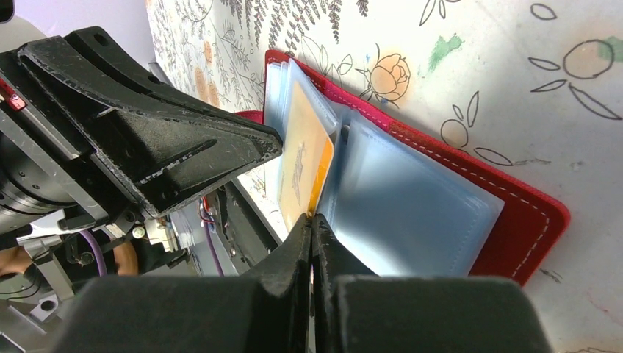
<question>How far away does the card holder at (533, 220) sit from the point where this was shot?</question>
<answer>Roughly 82 millimetres.</answer>
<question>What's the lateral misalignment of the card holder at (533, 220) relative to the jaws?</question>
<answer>58 millimetres right.</answer>
